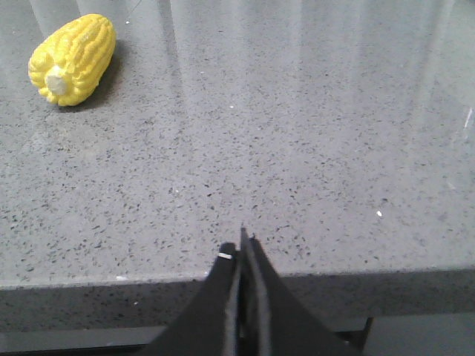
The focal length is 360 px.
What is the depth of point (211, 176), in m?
0.224
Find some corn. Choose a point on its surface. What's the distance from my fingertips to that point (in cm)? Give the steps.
Where the fingertips would meet: pixel (244, 269), depth ≈ 11.7 cm
Corn: pixel (73, 59), depth ≈ 28.3 cm
Forward = object depth - fingertip depth = 28.3 - 11.7 = 16.6 cm
Right of the fingertips ≈ -12.8 cm
Down from the fingertips ≈ -11.6 cm
Straight-line distance = sqrt(forward^2 + right^2 + down^2) = sqrt(16.6^2 + (-12.8)^2 + (-11.6)^2) = 24.0 cm
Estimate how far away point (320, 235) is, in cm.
18.3
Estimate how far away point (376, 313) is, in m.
0.176
